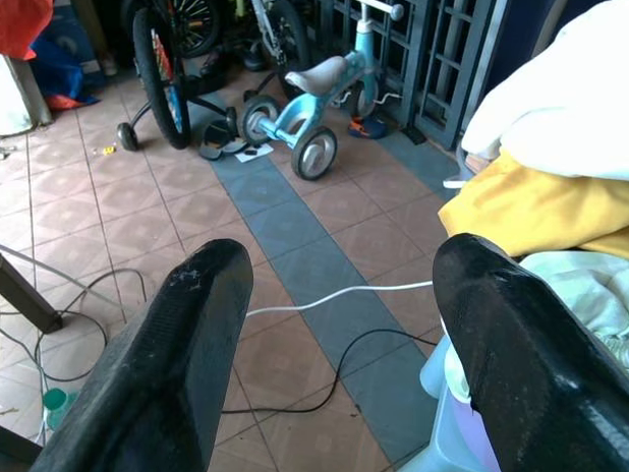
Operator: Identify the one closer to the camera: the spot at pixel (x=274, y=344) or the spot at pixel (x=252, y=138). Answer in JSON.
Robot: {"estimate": "spot at pixel (x=274, y=344)"}
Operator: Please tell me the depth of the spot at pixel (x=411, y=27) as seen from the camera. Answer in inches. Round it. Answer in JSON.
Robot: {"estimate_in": 51}
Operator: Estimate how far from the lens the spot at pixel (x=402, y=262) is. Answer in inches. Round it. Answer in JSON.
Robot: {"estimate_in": 41}
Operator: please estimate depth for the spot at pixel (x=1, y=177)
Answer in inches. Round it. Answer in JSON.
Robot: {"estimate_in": 52}
